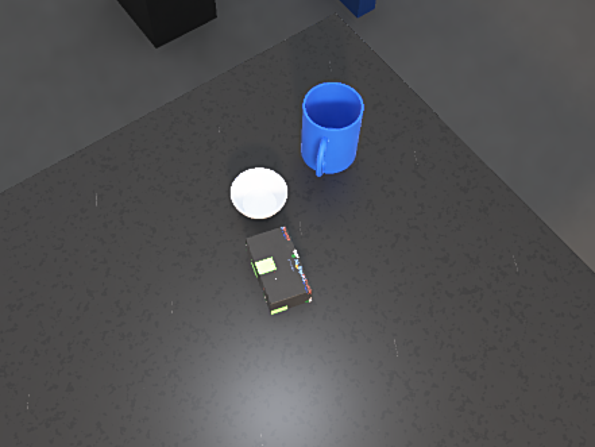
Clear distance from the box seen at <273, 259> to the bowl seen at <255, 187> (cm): 2.4 cm
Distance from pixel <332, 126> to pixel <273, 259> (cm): 27.2 cm
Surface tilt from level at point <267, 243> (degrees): 0 degrees
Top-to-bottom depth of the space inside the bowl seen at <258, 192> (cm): 3.3 cm
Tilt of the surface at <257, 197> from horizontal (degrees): 1 degree
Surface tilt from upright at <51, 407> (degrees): 90 degrees
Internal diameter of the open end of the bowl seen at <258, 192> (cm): 8.2 cm
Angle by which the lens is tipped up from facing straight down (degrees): 28 degrees
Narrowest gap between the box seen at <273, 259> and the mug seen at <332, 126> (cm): 9.4 cm
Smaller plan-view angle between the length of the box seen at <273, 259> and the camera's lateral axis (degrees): 69 degrees
